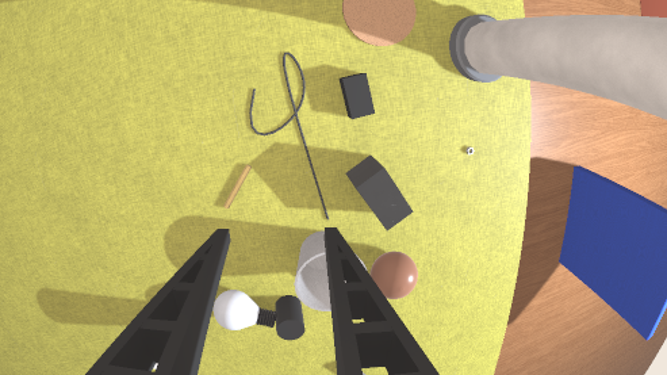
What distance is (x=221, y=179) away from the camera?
15.93 inches

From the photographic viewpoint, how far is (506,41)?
0.295m

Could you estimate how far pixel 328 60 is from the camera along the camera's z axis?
14.93 inches

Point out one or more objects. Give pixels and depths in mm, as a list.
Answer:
- block (357,95): 378 mm
- bulb (241,312): 417 mm
- coaster (379,10): 364 mm
- ball (394,274): 426 mm
- cup (314,274): 456 mm

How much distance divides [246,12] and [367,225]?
310mm

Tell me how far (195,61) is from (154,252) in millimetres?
260

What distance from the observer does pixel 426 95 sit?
0.413 meters

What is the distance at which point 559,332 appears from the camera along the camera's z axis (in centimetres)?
189.1

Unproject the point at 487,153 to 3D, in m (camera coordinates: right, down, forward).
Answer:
(0.221, -0.050, 0.457)

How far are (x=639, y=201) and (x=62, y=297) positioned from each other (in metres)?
1.817

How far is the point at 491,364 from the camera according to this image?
2.117 feet

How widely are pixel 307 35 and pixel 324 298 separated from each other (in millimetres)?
320

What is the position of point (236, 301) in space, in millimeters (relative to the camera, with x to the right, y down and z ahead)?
(-128, 150, 421)

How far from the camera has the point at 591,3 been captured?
114.0 centimetres

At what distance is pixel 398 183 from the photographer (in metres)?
0.448
